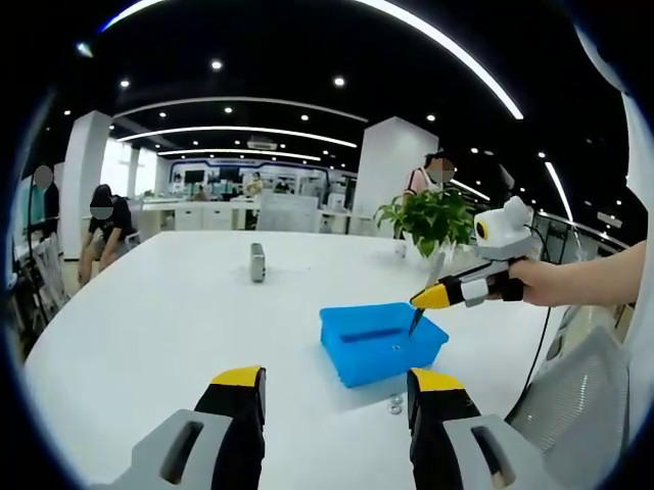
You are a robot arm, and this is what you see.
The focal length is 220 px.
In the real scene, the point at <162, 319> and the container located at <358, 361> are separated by 0.34 meters, point to point.
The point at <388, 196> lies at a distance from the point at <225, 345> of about 3.02 meters.
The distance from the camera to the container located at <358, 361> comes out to 0.22 meters.
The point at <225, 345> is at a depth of 0.27 meters.
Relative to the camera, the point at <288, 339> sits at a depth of 0.32 meters.
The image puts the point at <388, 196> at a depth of 2.93 meters.
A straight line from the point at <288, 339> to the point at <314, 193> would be 4.90 meters long.
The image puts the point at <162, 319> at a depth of 0.28 meters.
